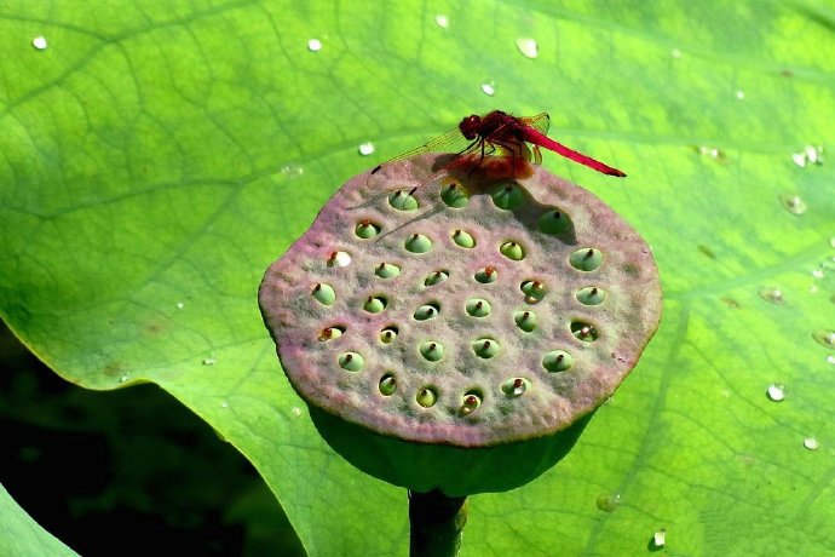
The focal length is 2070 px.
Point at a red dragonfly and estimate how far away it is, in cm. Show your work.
Pixel: (502, 142)
Opposite edges: (376, 166), (623, 173)
Size in pixels = √((623 − 376)² + (173 − 166)²) = 247 px
Real size ≈ 6.1 cm
Depth = focal length × real size / size in pixels = 2070 × 6.1 / 247 = 51.1 cm
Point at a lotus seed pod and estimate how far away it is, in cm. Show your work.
Pixel: (459, 322)
Opposite edges: (277, 344), (658, 297)
Size in pixels = √((658 − 277)² + (344 − 297)²) = 384 px
Real size ≈ 8.4 cm
Depth = focal length × real size / size in pixels = 2070 × 8.4 / 384 = 45.3 cm
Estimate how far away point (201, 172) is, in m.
0.660
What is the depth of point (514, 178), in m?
0.485
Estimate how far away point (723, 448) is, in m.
0.638
